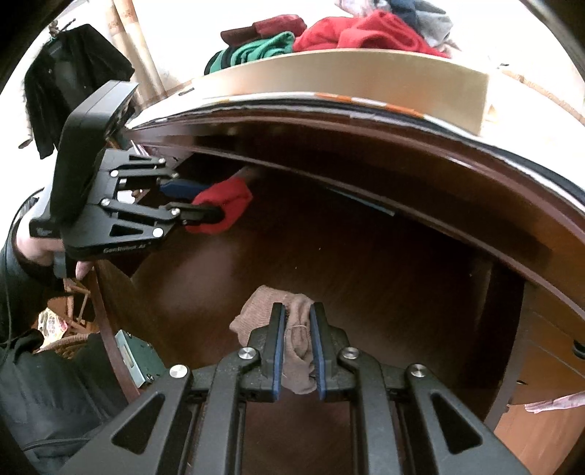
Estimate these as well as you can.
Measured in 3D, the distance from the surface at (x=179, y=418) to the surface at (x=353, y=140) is 14.6 centimetres.
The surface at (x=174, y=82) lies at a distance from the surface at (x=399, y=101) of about 140.6 centimetres.
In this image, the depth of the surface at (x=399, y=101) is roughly 8.6 centimetres.
